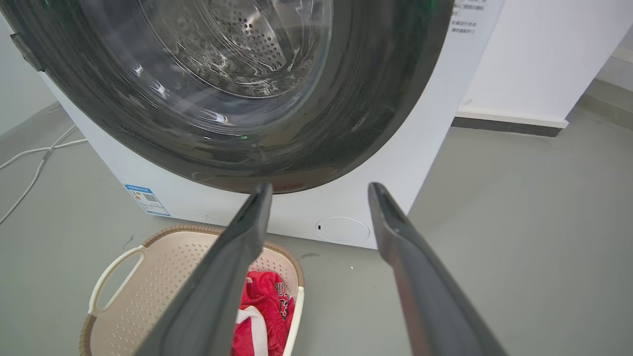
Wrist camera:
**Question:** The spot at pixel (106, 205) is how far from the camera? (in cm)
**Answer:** 68.8 centimetres

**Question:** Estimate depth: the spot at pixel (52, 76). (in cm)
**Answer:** 30.9 centimetres

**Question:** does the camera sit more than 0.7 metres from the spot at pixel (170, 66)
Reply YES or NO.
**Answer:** NO

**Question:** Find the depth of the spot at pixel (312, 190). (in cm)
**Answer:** 43.8 centimetres

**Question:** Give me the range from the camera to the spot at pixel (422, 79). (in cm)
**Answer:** 21.7 centimetres

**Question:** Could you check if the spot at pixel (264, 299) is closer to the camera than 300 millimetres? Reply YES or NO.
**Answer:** NO

